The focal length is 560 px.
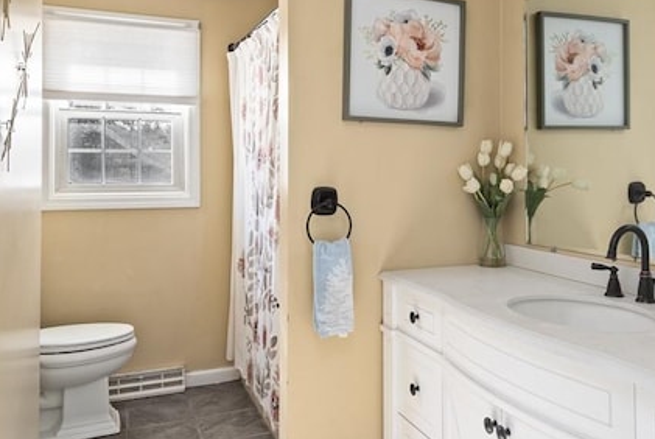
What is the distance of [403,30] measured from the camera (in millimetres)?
2052

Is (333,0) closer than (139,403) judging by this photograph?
Yes

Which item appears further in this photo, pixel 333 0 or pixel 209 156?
pixel 209 156

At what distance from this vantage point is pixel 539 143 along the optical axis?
2.02m

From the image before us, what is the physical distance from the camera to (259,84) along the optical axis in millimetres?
2804

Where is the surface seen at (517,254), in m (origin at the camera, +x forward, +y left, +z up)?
(2.15, -0.75, -0.14)

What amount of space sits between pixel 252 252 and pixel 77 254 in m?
1.00

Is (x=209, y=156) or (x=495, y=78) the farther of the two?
(x=209, y=156)

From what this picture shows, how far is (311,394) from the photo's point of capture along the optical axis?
2.06 metres

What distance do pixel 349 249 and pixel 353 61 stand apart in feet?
2.23

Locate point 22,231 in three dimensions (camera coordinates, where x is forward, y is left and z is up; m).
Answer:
(2.10, 1.05, -0.03)

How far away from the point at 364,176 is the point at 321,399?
810 millimetres

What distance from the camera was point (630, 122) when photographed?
1.64 m

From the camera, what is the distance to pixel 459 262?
2204 mm

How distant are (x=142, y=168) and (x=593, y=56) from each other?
2566mm

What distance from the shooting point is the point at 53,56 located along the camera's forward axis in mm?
3178

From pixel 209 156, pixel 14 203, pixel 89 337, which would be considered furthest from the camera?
pixel 209 156

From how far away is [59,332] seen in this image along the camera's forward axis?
3.03 m

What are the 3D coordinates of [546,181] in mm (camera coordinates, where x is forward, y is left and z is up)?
(1997, -813, 140)

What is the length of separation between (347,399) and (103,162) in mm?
2075

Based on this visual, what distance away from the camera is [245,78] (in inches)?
124

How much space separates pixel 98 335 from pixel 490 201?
2.03m

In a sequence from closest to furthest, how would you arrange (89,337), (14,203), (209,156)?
(14,203)
(89,337)
(209,156)
